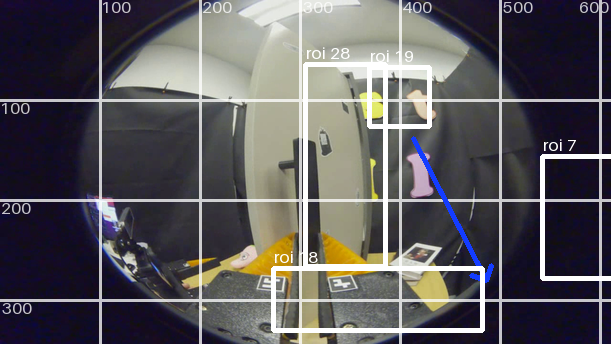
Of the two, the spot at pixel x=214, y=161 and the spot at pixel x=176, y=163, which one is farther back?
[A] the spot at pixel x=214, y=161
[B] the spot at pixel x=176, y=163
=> A
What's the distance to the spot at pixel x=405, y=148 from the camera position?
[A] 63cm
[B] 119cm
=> A
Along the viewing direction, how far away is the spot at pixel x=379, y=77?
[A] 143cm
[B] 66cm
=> B
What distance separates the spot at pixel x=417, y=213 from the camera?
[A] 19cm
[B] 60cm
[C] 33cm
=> B
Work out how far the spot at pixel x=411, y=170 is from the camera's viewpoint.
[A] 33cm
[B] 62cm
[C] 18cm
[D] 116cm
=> B
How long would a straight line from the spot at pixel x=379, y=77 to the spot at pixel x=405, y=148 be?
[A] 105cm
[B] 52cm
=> B
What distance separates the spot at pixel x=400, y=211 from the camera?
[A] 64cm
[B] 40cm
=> A
